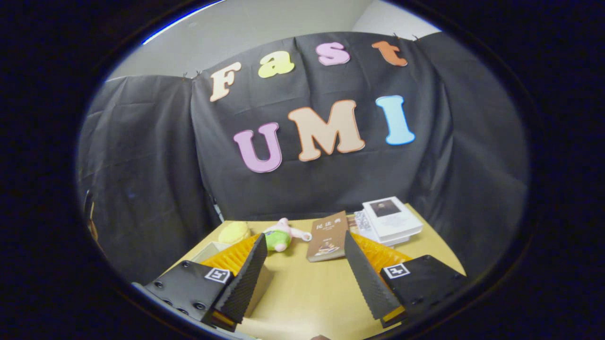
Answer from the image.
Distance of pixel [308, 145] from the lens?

81.6 cm.

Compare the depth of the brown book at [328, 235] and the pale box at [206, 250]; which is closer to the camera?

The pale box.

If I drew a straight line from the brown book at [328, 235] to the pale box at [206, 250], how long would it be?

46.5 cm.

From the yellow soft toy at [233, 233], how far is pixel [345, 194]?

64.2 cm.

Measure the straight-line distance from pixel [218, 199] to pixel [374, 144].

110.9 cm.

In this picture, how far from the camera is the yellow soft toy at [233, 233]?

63.4 cm.

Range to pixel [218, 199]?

100.3 cm.

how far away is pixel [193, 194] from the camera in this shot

85.4 cm.

